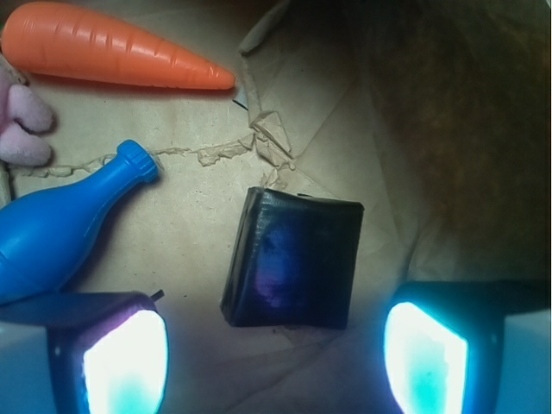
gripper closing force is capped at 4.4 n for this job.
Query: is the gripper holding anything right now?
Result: no, there's nothing between its fingers.
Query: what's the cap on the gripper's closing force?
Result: it's capped at 4.4 n.
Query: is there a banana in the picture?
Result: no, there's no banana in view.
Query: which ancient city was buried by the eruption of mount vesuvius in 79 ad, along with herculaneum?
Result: it was pompeii.
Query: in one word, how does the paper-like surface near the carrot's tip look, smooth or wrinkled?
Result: wrinkled
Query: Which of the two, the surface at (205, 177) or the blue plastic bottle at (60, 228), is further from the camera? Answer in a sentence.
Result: Comparing how far the surface at (205, 177) and the blue plastic bottle at (60, 228) are from the camera, the farther is the surface at (205, 177).
